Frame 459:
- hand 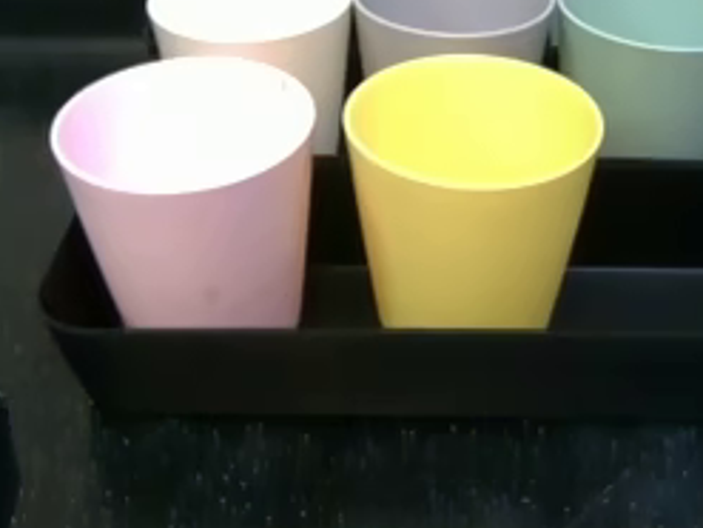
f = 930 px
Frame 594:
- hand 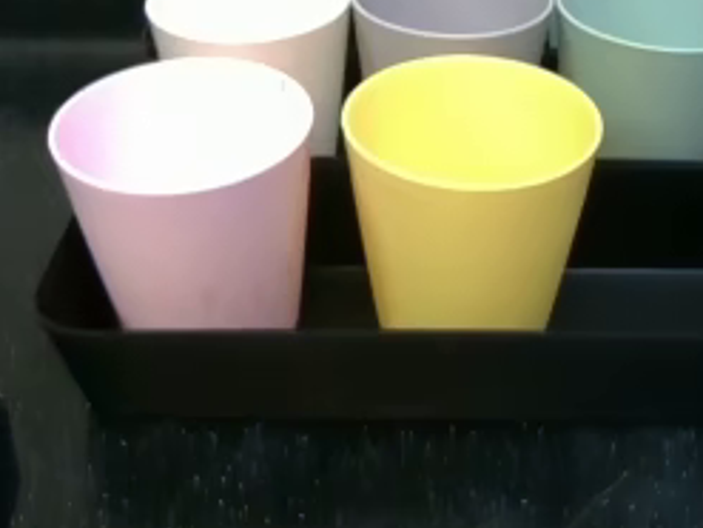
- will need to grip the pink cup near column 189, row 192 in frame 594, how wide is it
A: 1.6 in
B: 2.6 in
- B
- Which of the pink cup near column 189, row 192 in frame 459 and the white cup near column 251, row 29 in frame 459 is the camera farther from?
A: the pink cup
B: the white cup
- B
